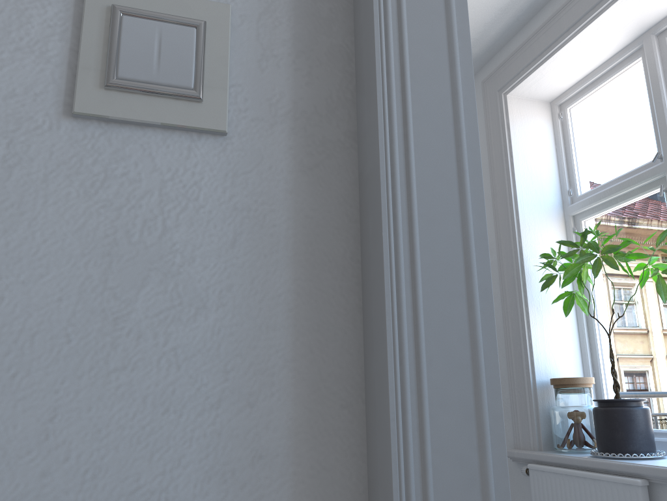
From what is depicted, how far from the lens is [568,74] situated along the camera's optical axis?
304 centimetres

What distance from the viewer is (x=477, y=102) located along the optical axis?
3508 mm

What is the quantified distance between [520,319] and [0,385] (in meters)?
2.83

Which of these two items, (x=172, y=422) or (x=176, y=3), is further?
(x=176, y=3)

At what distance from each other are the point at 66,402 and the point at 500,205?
302cm

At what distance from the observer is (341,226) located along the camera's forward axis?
1.69 feet

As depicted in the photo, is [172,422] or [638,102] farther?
[638,102]

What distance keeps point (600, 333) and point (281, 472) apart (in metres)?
2.86

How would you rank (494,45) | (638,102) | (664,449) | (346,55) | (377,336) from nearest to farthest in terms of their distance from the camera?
(377,336)
(346,55)
(664,449)
(638,102)
(494,45)

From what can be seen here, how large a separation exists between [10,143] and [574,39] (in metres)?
2.86

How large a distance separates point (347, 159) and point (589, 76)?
2976 millimetres

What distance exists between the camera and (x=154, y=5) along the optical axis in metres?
0.50

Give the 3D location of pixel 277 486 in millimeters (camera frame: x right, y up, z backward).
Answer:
(-43, -178, -445)

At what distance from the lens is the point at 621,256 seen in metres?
2.63

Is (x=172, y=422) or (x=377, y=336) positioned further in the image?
(x=377, y=336)

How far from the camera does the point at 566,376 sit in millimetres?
2915

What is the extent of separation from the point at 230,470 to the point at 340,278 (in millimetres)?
178

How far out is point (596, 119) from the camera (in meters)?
3.05

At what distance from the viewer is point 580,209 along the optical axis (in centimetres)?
305

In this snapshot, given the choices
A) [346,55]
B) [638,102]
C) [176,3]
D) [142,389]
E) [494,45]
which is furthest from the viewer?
[494,45]

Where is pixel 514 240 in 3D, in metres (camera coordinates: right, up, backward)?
(0.96, 0.08, -3.06)

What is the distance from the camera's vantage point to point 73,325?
0.43 metres

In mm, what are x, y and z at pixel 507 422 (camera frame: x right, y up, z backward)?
(914, -875, -3029)
